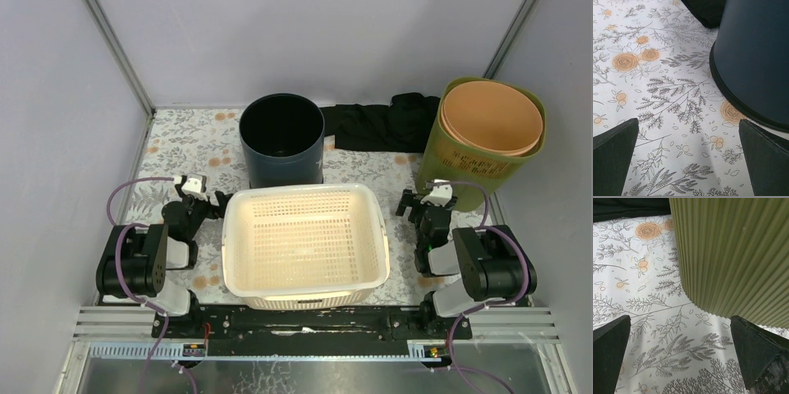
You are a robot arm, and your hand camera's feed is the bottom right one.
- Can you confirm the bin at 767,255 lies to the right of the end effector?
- yes
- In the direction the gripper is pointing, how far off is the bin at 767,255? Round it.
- Estimated 1 centimeter.
